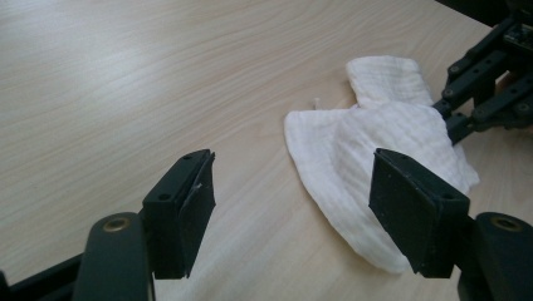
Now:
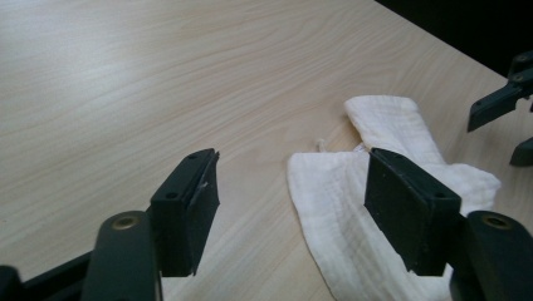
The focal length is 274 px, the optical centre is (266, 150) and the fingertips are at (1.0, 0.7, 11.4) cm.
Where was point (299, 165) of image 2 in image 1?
[296, 122]
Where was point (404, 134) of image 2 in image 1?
[402, 96]
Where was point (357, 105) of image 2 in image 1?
[357, 68]
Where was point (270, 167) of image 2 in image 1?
[275, 138]
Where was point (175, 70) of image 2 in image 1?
[183, 54]
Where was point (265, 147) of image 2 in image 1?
[268, 118]
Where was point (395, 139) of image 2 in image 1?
[391, 102]
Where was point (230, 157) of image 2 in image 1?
[234, 131]
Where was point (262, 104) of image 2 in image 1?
[266, 80]
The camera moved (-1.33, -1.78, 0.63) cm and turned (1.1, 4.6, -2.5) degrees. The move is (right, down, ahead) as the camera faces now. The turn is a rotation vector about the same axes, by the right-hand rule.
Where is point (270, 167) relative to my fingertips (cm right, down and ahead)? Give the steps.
Same point in image 1: (275, 138)
Lens distortion: small
With the camera's turn undone = (275, 138) rotated by (-1.1, -4.6, 2.5) degrees = (253, 143)
Parallax in y = 143 - 167 = -24 px
Pixels from centre = 143 - 150 = -7 px
Depth = (focal length * move down - pixels from centre * move ahead) / parallax = (274 * (-1.78) - (-7) * 0.63) / (-24) = (-487.72 - (-4.41)) / (-24) = -483.31 / (-24) = 20.1 cm
Right of the camera = (x - centre x) * depth / focal length = (270 - 266) * 20.1 / 274 = 0.3 cm
Down from the camera = (y - centre y) * depth / focal length = (167 - 150) * 20.1 / 274 = 1.2 cm
From the fingertips = (right, down, depth) - fingertips = (0.3, 1.2, 20.1) - (1.0, 0.7, 11.4) = (-0.7, 0.5, 8.7) cm
Is that point where the fingertips would close? no
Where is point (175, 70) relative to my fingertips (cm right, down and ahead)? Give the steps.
Same point in image 1: (183, 54)
Lens distortion: small
With the camera's turn undone = (183, 54) rotated by (-1.1, -4.6, 2.5) degrees = (163, 53)
Parallax in y = 53 - 70 = -17 px
Pixels from centre = 53 - 150 = -97 px
Depth = (focal length * move down - pixels from centre * move ahead) / parallax = (274 * (-1.78) - (-97) * 0.63) / (-17) = (-487.72 - (-61.11)) / (-17) = -426.61 / (-17) = 25.1 cm
Right of the camera = (x - centre x) * depth / focal length = (175 - 266) * 25.1 / 274 = -8.3 cm
Down from the camera = (y - centre y) * depth / focal length = (70 - 150) * 25.1 / 274 = -7.3 cm
From the fingertips = (right, down, depth) - fingertips = (-8.3, -7.3, 25.1) - (1.0, 0.7, 11.4) = (-9.3, -8.0, 13.7) cm
Is that point where the fingertips would close? no
